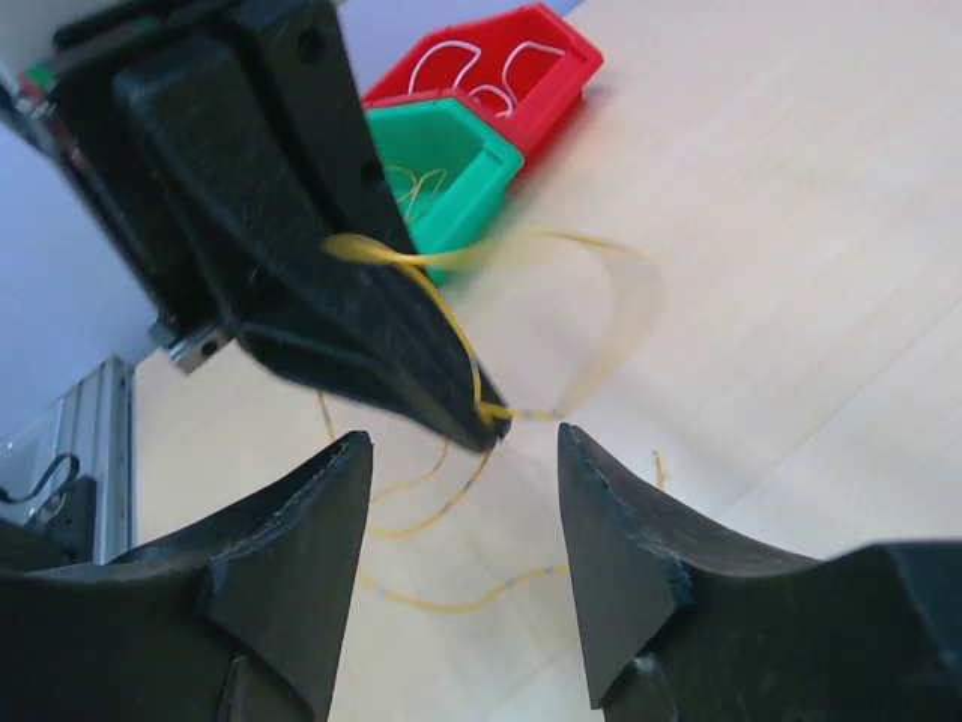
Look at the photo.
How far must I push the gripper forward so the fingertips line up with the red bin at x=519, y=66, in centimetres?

40.8

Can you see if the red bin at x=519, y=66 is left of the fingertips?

No.

